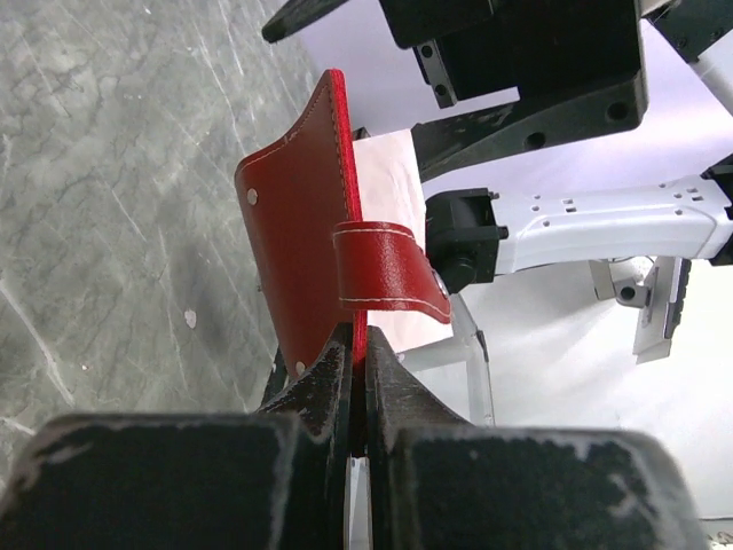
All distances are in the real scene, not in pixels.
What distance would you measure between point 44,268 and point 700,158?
75.7cm

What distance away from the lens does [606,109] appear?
180mm

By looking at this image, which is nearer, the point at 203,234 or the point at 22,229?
the point at 22,229

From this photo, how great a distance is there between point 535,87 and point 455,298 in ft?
2.357

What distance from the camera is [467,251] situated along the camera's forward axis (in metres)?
0.389

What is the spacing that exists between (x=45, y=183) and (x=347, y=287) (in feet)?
0.586

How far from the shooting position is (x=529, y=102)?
0.191 metres

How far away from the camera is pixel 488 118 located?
19.6 centimetres

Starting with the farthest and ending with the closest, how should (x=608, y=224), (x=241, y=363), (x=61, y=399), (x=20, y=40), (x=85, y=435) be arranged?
(x=608, y=224) → (x=241, y=363) → (x=20, y=40) → (x=61, y=399) → (x=85, y=435)

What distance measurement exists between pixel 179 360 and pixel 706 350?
1.289 metres

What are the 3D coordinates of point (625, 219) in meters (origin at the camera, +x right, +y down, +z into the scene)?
(0.219, -0.049, 0.375)

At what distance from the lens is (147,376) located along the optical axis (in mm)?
222

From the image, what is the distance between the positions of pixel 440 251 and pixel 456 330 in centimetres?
52.4

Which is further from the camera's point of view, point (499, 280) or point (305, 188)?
point (499, 280)

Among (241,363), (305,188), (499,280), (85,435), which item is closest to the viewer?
(85,435)

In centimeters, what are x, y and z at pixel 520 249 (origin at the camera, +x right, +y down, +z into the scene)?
(13.5, -2.5, 38.9)

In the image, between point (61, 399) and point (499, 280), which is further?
point (499, 280)

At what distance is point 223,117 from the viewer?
34.9 cm

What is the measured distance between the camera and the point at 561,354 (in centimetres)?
116.4

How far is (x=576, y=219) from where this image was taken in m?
0.382

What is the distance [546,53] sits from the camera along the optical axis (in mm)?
187

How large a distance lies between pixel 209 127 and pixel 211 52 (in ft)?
0.262

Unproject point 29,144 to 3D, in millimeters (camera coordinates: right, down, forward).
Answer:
(-154, -61, 203)
